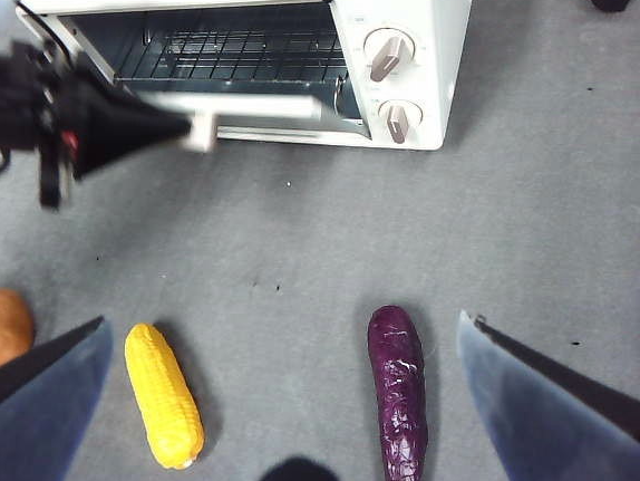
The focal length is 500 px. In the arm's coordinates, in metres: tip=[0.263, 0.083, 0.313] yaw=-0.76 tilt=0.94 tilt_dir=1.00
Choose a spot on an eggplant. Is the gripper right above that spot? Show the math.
Eggplant: at (399, 403)
Where the gripper would land: (383, 460)
Offset right in the picture ≈ 0.016 m
Offset up in the picture ≈ 0.036 m
Picture right, in the arm's axes = (cos(yaw), sin(yaw)) = (cos(-0.76), sin(-0.76)) = (0.725, -0.689)
Picture up, in the arm's axes = (-sin(yaw), cos(yaw)) = (0.689, 0.725)
Move = offset right × picture right + offset up × picture up = 0.016 × (0.725, -0.689) + 0.036 × (0.689, 0.725) = (0.036, 0.015) m
Target = tip + move = (0.263, 0.083) + (0.036, 0.015) = (0.299, 0.098) m
Length of the move = √(0.036² + 0.015²) = 0.039 m
Lined up (within 0.02 m)? 0.039 ≥ 0.02, so no
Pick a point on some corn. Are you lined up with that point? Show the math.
Corn: at (163, 396)
Where the gripper would land: (383, 460)
Offset right in the picture ≈ -0.173 m
Offset up in the picture ≈ 0.050 m
Picture right, in the arm's axes = (cos(yaw), sin(yaw)) = (cos(-0.76), sin(-0.76)) = (0.725, -0.689)
Picture up, in the arm's axes = (-sin(yaw), cos(yaw)) = (0.689, 0.725)
Move = offset right × picture right + offset up × picture up = -0.173 × (0.725, -0.689) + 0.050 × (0.689, 0.725) = (-0.091, 0.155) m
Target = tip + move = (0.263, 0.083) + (-0.091, 0.155) = (0.172, 0.238) m
Length of the move = √((-0.091)² + 0.155²) = 0.180 m
Lined up (within 0.02 m)? 0.180 ≥ 0.02, so no
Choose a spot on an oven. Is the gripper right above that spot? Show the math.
Oven: at (418, 31)
Where the gripper would land: (383, 460)
Offset right in the picture ≈ 0.059 m
Offset up in the picture ≈ 0.244 m
Picture right, in the arm's axes = (cos(yaw), sin(yaw)) = (cos(-0.76), sin(-0.76)) = (0.725, -0.689)
Picture up, in the arm's axes = (-sin(yaw), cos(yaw)) = (0.689, 0.725)
Move = offset right × picture right + offset up × picture up = 0.059 × (0.725, -0.689) + 0.244 × (0.689, 0.725) = (0.211, 0.136) m
Target = tip + move = (0.263, 0.083) + (0.211, 0.136) = (0.474, 0.219) m
Length of the move = √(0.211² + 0.136²) = 0.251 m
Lined up (within 0.02 m)? 0.251 ≥ 0.02, so no
